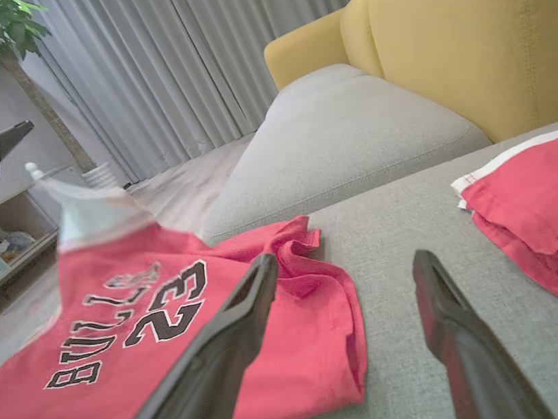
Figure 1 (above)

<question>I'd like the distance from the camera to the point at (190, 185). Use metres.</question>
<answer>about 2.81 m</answer>
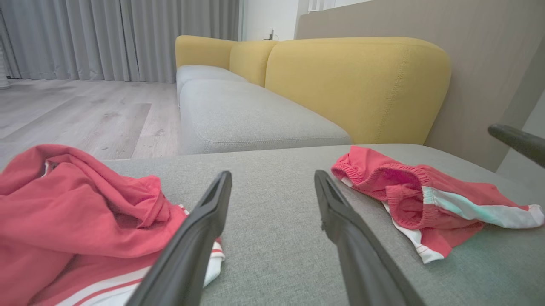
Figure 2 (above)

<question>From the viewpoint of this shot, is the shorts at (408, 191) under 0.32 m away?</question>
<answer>yes</answer>
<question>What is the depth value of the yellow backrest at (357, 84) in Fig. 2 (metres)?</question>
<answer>about 0.78 m</answer>
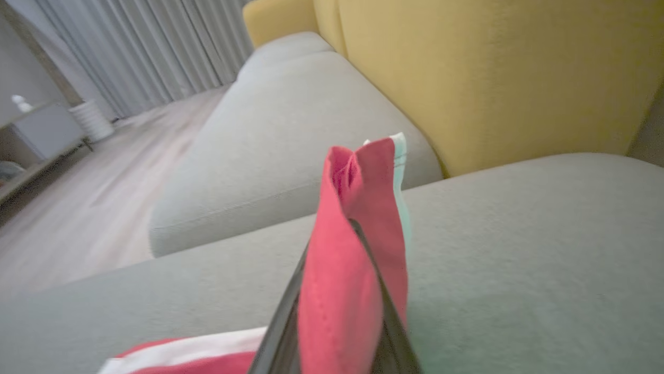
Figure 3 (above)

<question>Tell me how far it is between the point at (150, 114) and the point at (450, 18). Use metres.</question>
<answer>about 3.55 m</answer>
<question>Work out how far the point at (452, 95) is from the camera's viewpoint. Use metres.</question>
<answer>about 0.41 m</answer>
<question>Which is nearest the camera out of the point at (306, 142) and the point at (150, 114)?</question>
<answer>the point at (306, 142)</answer>
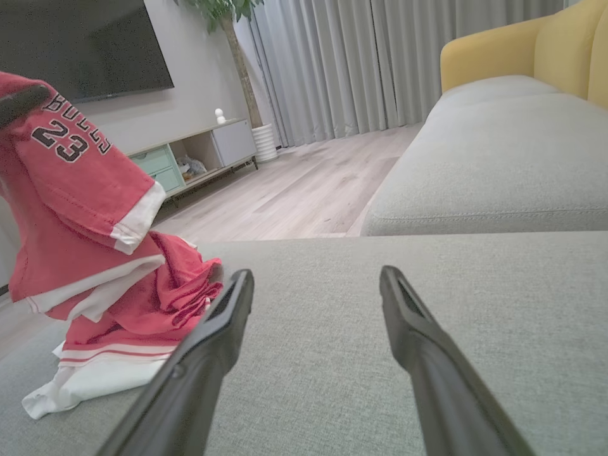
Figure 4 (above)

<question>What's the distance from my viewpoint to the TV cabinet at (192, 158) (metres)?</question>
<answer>about 2.88 m</answer>
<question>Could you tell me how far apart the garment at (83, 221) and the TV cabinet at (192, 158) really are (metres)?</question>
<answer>about 2.82 m</answer>
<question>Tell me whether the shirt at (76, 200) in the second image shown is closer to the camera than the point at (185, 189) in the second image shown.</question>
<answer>yes</answer>
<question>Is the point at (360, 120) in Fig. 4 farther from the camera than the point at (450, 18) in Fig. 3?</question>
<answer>yes</answer>
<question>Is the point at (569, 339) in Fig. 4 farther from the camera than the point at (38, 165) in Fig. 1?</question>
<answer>no</answer>
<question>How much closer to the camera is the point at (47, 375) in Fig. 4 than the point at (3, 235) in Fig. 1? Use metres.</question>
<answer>2.16 m</answer>
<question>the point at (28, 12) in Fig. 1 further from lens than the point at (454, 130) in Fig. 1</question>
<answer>yes</answer>
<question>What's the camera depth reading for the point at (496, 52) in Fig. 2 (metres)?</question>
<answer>about 0.64 m</answer>
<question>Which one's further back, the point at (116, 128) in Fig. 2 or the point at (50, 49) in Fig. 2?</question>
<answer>the point at (50, 49) in Fig. 2</answer>
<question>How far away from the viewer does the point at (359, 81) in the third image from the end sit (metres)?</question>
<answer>about 0.77 m</answer>
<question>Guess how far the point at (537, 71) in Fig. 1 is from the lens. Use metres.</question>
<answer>about 0.42 m</answer>
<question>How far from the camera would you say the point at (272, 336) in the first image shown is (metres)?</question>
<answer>about 0.22 m</answer>
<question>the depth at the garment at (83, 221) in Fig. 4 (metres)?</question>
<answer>about 0.26 m</answer>
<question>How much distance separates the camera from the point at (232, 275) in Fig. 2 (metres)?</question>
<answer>about 0.18 m</answer>
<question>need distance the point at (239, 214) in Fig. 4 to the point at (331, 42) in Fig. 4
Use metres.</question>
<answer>about 2.47 m</answer>
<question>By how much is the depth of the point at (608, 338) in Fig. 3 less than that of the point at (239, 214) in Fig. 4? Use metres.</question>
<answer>1.84 m</answer>
